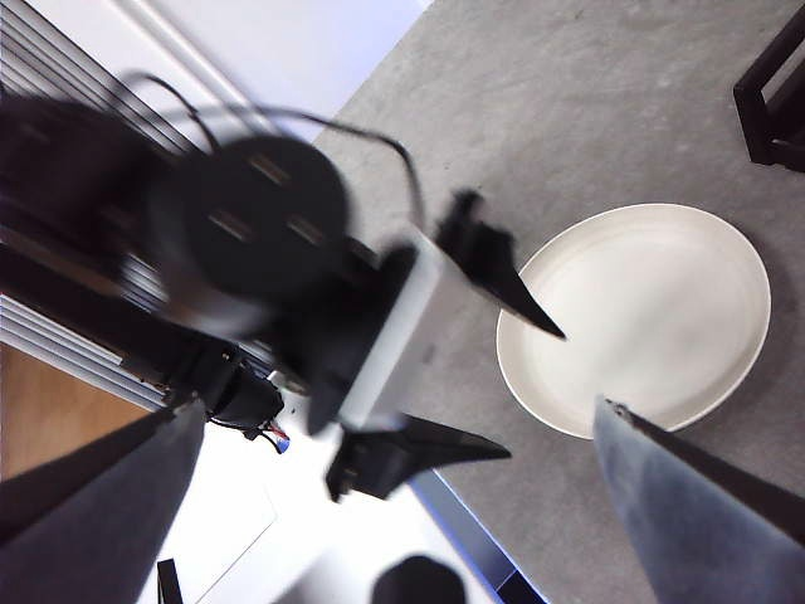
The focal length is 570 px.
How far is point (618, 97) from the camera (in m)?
0.575
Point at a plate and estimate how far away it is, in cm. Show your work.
Location: (637, 315)
Endpoints: (496, 333), (772, 305)
Apparent size = sqrt((772 - 496)^2 + (333 - 305)^2) = 277 px
Real size ≈ 19.9 cm
Distance from the camera = focal length * real size / apparent size = 570 * 19.9 / 277 = 40.9 cm
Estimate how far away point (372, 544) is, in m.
0.474
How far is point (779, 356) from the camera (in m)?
0.370
